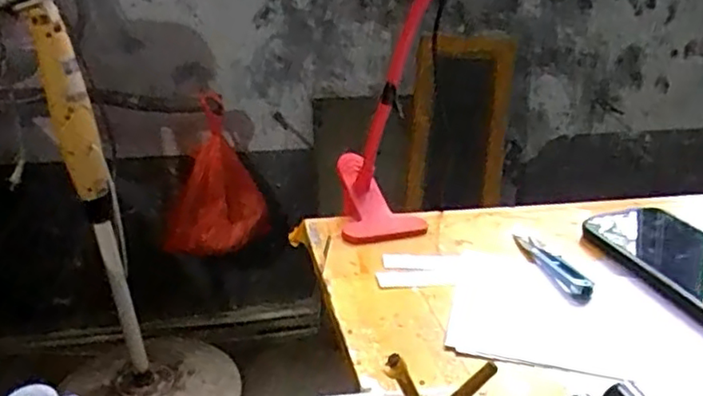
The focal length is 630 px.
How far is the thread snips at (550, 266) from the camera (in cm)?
48.5
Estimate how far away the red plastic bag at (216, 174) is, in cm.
148.5
